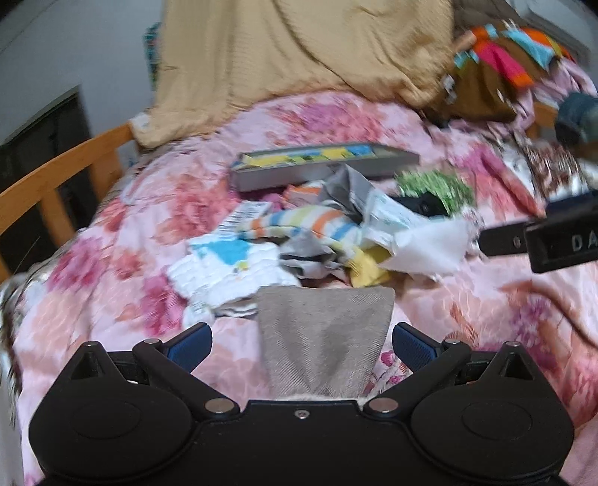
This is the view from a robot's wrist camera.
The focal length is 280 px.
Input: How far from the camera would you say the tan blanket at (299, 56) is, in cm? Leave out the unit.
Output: 79.2
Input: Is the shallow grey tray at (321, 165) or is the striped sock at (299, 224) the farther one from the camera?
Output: shallow grey tray
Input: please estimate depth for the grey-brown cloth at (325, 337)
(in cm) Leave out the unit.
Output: 19.7
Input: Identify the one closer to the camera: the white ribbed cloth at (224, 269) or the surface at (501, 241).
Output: surface at (501, 241)
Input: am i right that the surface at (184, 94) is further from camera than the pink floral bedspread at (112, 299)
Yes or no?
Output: yes
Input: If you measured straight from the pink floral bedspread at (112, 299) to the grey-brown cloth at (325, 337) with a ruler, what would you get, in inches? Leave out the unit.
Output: 8.8
